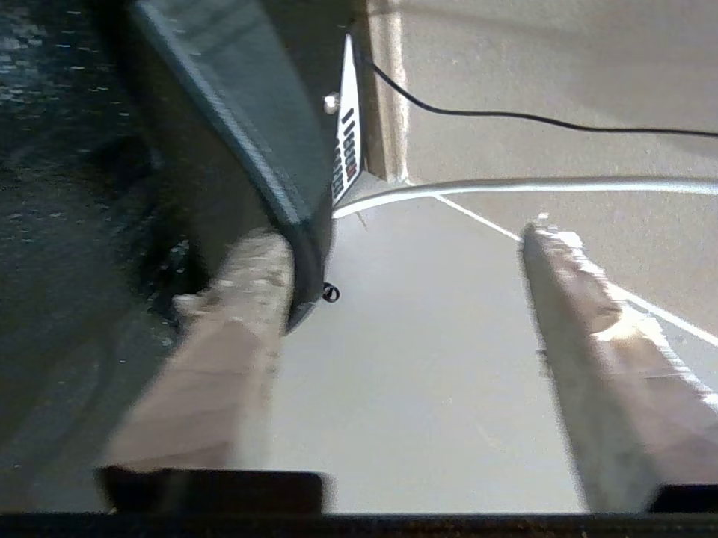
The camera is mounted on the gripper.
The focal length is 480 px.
[INFO] pixel (434, 281) depth (from camera) (cm): 46
[INFO] farthest of pixel (359, 307) and pixel (554, 203): pixel (359, 307)
[INFO] pixel (387, 381) depth (from camera) (cm): 43
